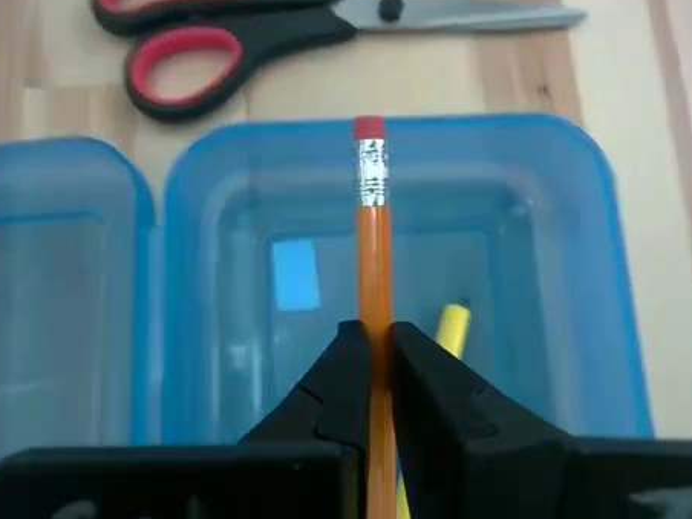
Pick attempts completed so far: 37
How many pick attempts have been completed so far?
37 pick attempts
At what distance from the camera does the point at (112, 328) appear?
6.8 inches.
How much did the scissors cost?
Can't tell from the photo.
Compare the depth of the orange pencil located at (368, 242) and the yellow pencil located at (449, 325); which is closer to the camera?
The orange pencil.
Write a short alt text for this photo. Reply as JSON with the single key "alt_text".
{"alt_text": "A black gripper holds a pencil above an open blue plastic container on a wooden surface, with scissors nearby."}
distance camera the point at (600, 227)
6.8 inches.
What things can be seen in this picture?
There is an orange pencil in a black gripper, an open blue plastic container with a yellow object and a blue piece in it, and red and black scissors on a wooden surface.
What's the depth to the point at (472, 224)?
7.2 inches.
